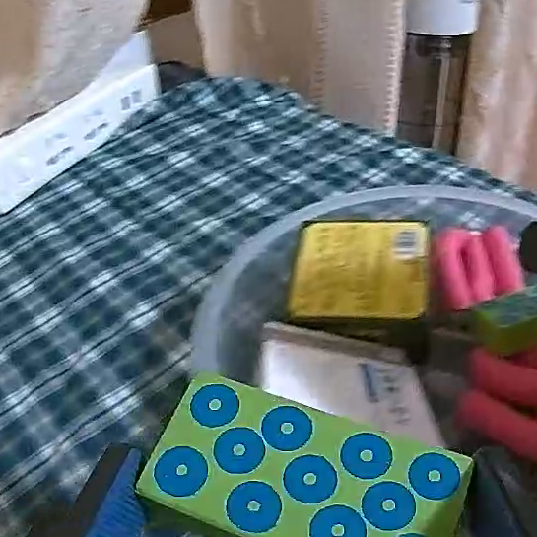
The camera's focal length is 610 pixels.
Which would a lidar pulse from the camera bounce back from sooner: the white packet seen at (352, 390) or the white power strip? the white packet
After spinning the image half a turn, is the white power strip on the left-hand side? no
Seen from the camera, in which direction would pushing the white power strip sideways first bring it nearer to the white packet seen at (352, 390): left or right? right
